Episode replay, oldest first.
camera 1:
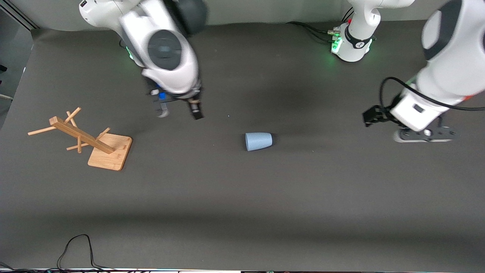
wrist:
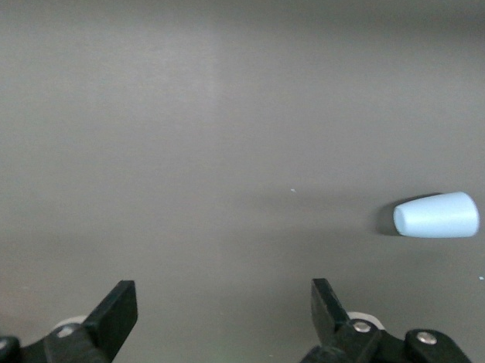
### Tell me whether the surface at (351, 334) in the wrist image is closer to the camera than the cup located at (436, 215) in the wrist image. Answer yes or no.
Yes.

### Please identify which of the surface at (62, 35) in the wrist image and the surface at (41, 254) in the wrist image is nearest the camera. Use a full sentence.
Of the surface at (41, 254) in the wrist image and the surface at (62, 35) in the wrist image, the one nearer the lens is the surface at (62, 35) in the wrist image.

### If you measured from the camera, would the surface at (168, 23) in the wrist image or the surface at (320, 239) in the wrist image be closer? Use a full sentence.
For the surface at (168, 23) in the wrist image versus the surface at (320, 239) in the wrist image, closer to the camera is the surface at (168, 23) in the wrist image.

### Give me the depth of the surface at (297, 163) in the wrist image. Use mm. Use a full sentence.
From where the picture was taken, the surface at (297, 163) in the wrist image is about 533 mm away.

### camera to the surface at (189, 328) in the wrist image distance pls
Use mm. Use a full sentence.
From the look of it, the surface at (189, 328) in the wrist image is 600 mm from the camera.

